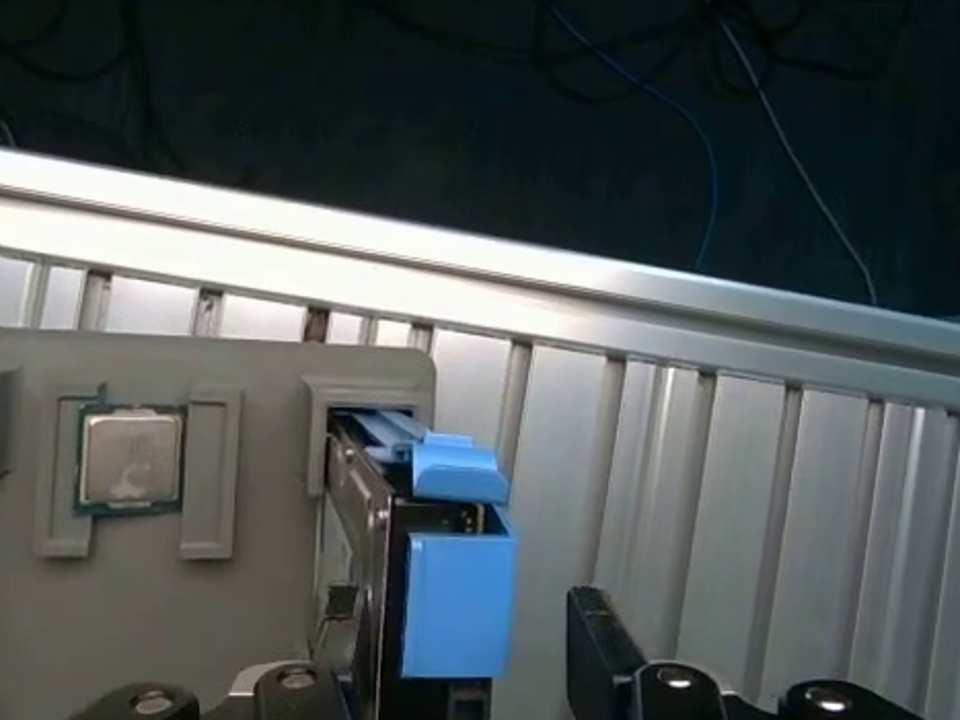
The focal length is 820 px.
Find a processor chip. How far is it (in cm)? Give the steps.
Location: (130, 461)
Opposite edges: (128, 512), (131, 407)
Apparent span = √((131 − 128)² + (512 − 407)²) = 105 px
True span ≈ 3.6 cm
Distance = focal length × true span / apparent span = 820 × 3.6 / 105 = 28.1 cm
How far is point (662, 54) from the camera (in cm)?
123.4
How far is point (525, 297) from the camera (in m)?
0.323
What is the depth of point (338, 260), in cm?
31.0
